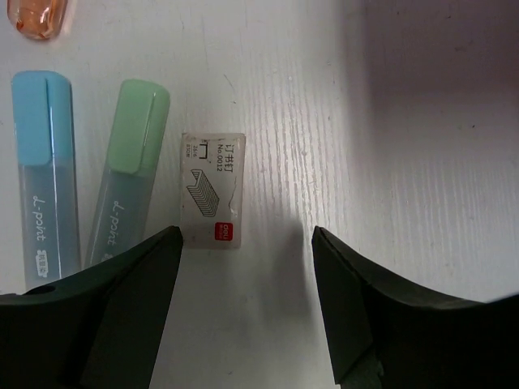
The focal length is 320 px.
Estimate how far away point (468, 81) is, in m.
0.17
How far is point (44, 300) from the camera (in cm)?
6.2
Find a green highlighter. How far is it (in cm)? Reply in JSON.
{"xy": [143, 103], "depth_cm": 15.0}
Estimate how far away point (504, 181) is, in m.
0.18
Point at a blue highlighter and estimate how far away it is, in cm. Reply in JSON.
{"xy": [42, 93], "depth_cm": 14.4}
